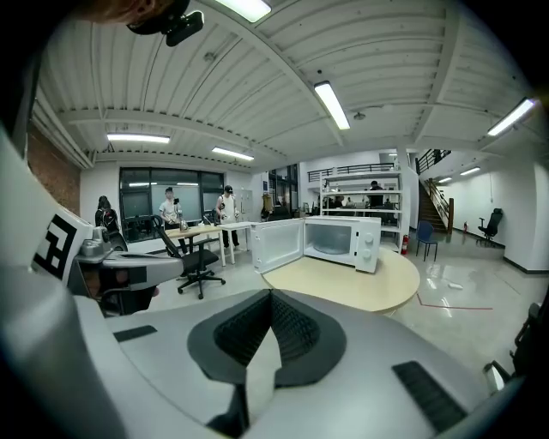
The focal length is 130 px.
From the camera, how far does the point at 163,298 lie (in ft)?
4.393

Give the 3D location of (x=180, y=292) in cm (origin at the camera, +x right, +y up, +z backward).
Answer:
(-130.7, -97.0, -150.3)

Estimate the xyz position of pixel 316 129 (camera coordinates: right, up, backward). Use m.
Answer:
(1.004, 2.171, -2.481)

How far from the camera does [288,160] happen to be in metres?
4.073

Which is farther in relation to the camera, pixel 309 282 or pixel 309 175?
pixel 309 175

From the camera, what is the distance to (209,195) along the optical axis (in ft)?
13.985

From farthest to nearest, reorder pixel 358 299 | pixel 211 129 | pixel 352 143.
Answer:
1. pixel 352 143
2. pixel 211 129
3. pixel 358 299

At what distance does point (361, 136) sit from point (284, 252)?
3.659 meters

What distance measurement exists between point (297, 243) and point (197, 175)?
14.966 ft

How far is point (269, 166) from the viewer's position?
4492mm

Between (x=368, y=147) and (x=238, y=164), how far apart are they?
423.2 centimetres

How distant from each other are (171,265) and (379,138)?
4199 millimetres

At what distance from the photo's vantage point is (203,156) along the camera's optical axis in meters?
3.599

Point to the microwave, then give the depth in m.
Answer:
(343, 240), 0.818 m

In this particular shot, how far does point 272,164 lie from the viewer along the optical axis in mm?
4421

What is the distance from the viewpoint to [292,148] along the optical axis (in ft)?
11.513

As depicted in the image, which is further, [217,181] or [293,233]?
[217,181]

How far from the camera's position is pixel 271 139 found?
2.952 metres
